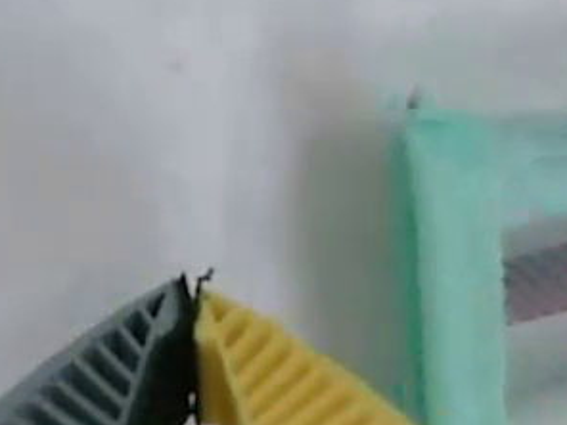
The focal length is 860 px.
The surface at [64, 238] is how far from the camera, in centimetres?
15.1 centimetres
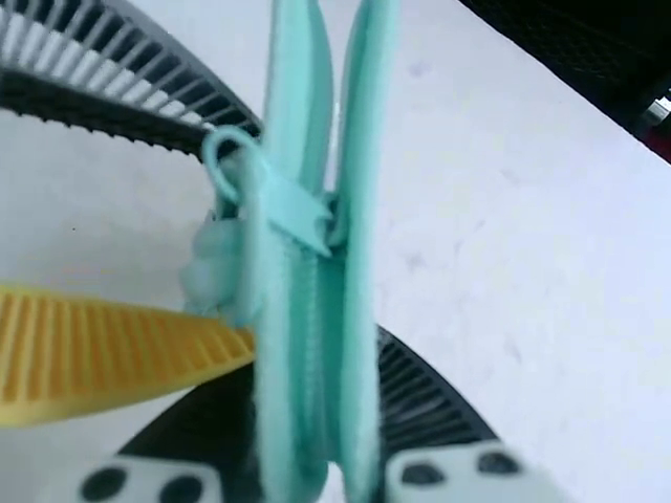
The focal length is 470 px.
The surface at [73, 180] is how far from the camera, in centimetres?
27.7 centimetres
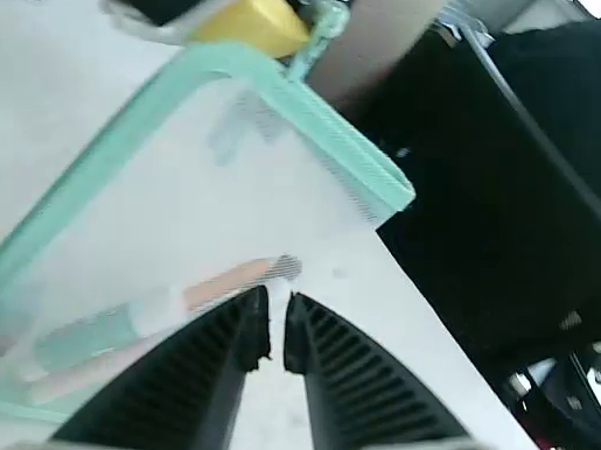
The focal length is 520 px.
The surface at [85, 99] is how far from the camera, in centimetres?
42.3 centimetres
